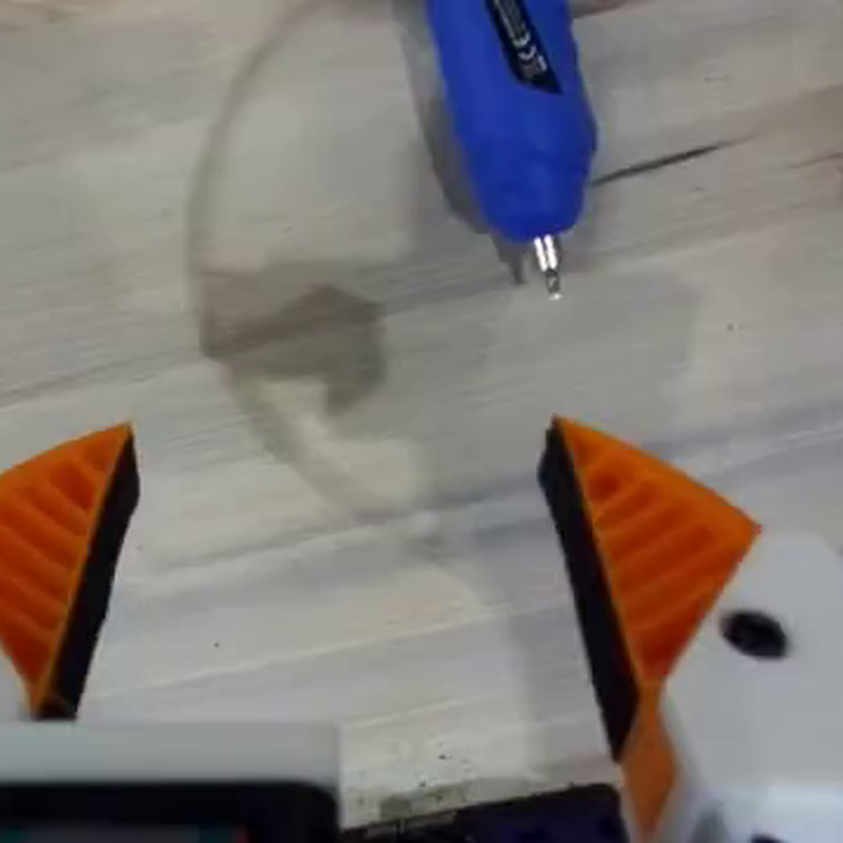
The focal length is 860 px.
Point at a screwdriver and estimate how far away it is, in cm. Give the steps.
Location: (506, 45)
Endpoints: (461, 156), (594, 126)
Span in the image = √((594 − 461)² + (156 − 126)²) = 136 px
True span ≈ 4.5 cm
Depth = focal length × true span ÷ span in the image = 860 × 4.5 ÷ 136 = 28.5 cm
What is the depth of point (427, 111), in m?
0.33
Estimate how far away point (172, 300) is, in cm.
34.8
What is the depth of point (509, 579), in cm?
38.0
